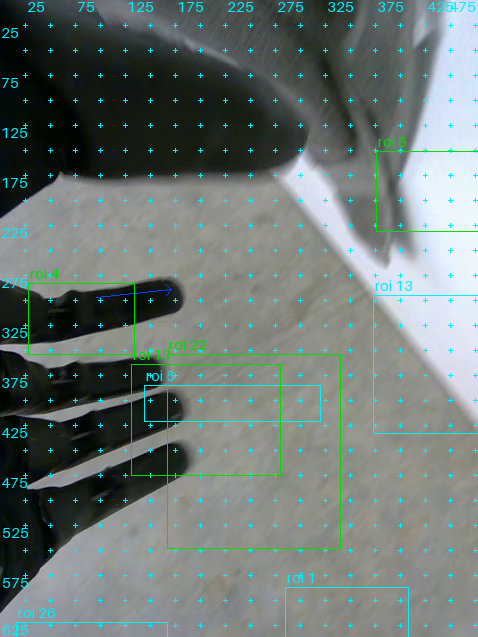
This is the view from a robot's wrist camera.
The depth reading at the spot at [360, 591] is 0.479 meters.
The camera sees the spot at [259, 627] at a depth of 0.483 meters.
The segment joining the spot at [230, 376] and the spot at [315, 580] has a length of 0.290 meters.
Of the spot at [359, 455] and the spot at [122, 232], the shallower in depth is the spot at [359, 455].
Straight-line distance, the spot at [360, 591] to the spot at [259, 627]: 0.134 meters.
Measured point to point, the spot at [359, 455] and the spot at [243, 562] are 0.210 meters apart.
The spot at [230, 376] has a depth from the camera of 0.605 meters.
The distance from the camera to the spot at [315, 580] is 0.491 meters.
